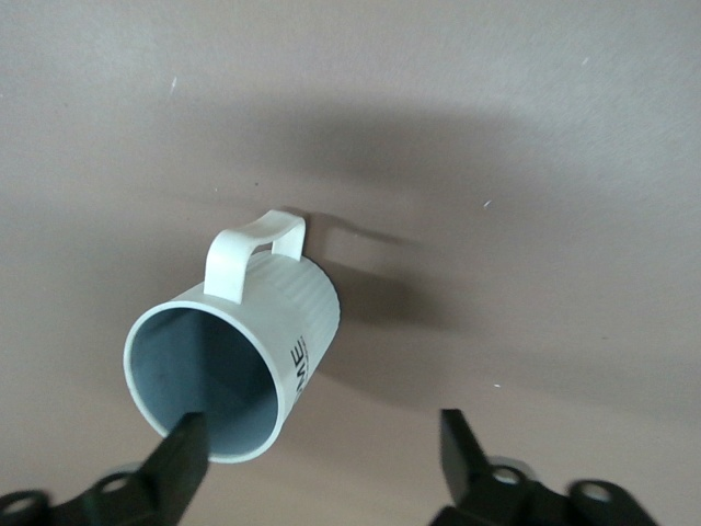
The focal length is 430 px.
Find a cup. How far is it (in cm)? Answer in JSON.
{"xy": [244, 311], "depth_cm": 18.5}
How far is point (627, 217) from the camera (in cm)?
20.8
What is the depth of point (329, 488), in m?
0.314
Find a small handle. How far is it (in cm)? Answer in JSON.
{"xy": [280, 229], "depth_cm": 22.6}
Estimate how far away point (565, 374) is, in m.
0.239
